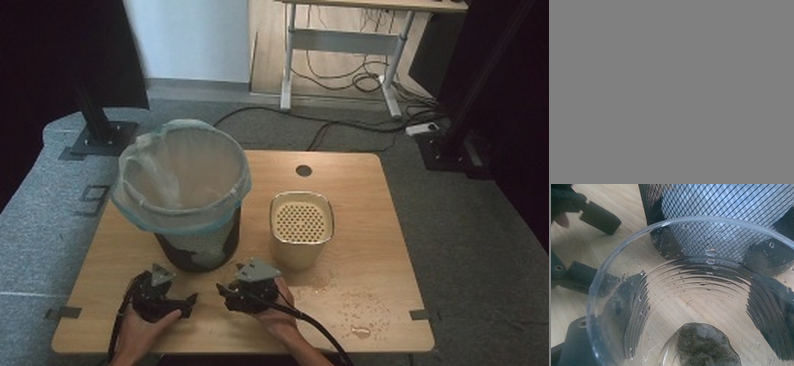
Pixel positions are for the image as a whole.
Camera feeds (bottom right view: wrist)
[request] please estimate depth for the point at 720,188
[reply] 13.1 cm.
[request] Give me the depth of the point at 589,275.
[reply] 14.5 cm.
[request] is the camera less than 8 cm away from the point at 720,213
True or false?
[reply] False.
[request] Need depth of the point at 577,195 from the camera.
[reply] 19.8 cm.
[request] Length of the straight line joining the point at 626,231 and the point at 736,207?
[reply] 14.5 cm.
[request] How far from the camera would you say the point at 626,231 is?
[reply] 23.6 cm.
